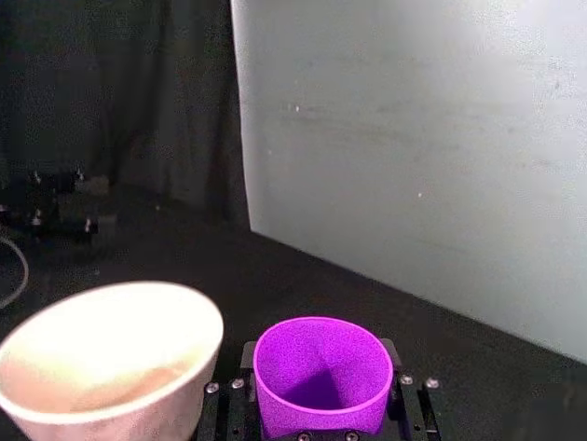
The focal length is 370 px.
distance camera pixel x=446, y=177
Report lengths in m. It's 0.674 m away.
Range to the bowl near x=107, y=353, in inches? Estimated at 11.4 in.
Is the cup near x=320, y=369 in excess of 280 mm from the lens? No
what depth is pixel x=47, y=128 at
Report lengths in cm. Looks like 74.6 cm.
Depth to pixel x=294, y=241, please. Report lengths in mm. It's roughly 977 mm from the lens.
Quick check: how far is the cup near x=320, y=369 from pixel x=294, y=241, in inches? ~32.1 in
